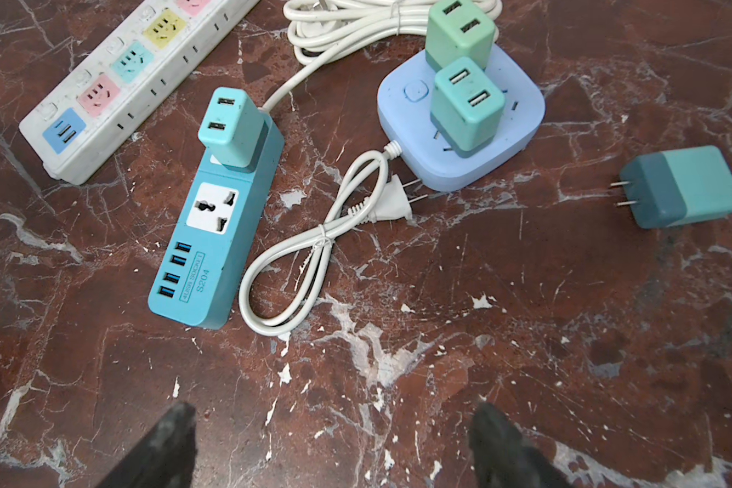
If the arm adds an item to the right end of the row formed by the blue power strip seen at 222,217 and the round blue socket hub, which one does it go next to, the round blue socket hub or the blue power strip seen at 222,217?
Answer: the round blue socket hub
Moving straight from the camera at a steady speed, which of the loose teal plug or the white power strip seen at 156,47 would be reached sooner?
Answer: the loose teal plug
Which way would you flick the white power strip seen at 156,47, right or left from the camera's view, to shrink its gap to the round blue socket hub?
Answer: right
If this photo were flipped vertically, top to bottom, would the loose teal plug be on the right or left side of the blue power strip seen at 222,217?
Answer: right
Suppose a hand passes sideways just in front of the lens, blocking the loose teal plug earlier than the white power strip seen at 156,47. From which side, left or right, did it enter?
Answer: right
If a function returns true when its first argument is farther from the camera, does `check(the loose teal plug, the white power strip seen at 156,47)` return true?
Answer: no
